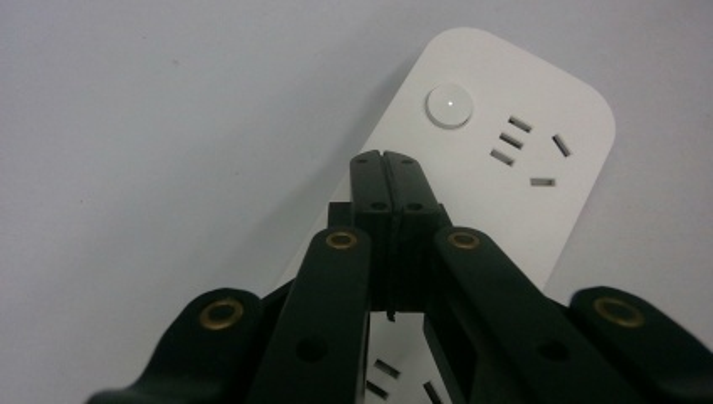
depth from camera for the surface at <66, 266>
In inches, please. 5.4
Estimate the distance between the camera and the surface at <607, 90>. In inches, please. 6.0
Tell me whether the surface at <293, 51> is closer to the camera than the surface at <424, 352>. No
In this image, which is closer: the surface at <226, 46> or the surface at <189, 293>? surface at <189, 293>
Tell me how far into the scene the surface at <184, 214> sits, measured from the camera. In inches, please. 5.6
